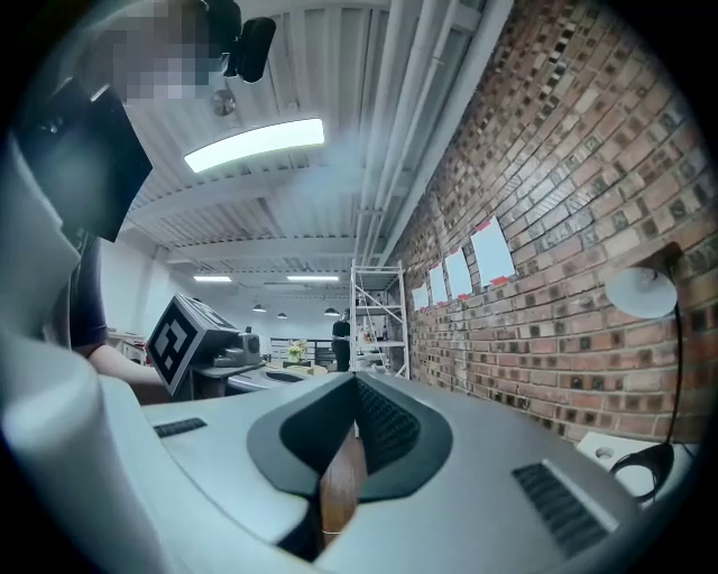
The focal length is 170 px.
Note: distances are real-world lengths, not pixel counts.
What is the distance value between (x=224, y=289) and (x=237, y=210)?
2434 millimetres

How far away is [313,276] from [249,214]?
1699mm

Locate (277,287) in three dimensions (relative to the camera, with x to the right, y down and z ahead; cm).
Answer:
(-189.9, 3.6, 375.8)

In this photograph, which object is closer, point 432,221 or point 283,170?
point 432,221

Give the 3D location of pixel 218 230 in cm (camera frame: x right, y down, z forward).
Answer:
(-269.0, -107.1, 261.4)

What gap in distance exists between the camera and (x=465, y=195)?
0.839 meters

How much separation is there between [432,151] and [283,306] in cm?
384.9

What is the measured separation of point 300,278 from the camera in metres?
3.485

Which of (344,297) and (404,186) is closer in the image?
(404,186)

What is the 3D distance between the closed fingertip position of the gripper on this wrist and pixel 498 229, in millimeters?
899

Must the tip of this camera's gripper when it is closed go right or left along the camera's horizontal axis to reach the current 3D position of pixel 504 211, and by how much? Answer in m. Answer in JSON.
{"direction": "right", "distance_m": 0.663}

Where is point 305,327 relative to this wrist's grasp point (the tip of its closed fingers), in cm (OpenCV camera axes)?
(-118.4, 89.8, 356.8)

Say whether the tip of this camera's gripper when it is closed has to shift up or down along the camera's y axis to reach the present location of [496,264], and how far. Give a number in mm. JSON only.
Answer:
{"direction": "up", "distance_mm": 156}

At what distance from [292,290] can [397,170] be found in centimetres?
329.6

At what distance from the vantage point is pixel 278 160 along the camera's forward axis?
155.7 centimetres

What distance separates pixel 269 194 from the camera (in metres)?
1.733

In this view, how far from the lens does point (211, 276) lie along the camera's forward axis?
10.859 ft

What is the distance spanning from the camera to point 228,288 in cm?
366.2

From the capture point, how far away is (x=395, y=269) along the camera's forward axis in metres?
2.007

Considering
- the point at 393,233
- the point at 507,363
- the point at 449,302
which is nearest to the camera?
the point at 507,363

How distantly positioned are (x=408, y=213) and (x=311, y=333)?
123.33 inches

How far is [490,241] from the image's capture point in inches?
27.08

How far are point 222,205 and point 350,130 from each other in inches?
86.19

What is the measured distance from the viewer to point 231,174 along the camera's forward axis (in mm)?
1611

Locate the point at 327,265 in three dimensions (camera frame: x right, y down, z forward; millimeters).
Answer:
(-697, -466, 3706)

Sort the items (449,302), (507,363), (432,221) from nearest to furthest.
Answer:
(507,363), (449,302), (432,221)

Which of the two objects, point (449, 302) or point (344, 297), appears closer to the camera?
point (449, 302)
